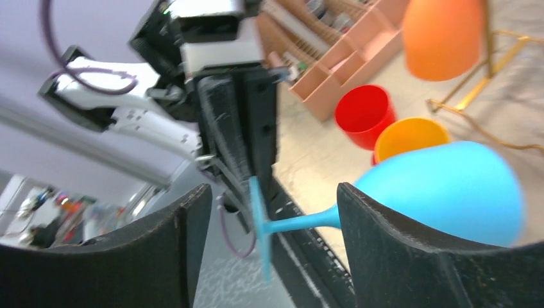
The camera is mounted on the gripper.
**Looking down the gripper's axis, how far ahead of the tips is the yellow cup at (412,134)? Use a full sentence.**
Along where the gripper points, the separation between its tips and the yellow cup at (412,134) is 17 centimeters.

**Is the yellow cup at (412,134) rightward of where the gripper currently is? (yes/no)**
yes

